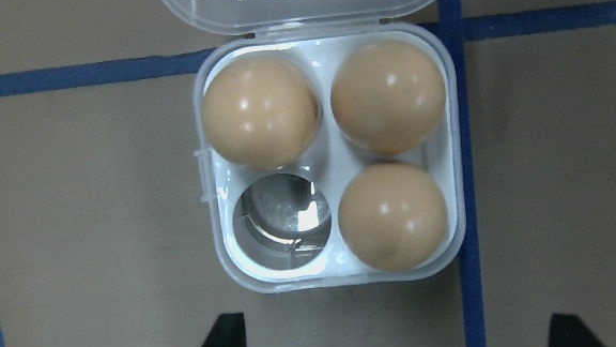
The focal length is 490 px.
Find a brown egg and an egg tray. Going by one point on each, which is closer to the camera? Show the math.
Brown egg: pixel (393, 208), depth ≈ 17.5 cm
Egg tray: pixel (332, 162), depth ≈ 19.6 cm
Depths: 17.5 < 19.6
Closer to the camera: brown egg
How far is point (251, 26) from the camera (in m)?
0.191
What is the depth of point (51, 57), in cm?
22.2
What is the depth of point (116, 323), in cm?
23.9
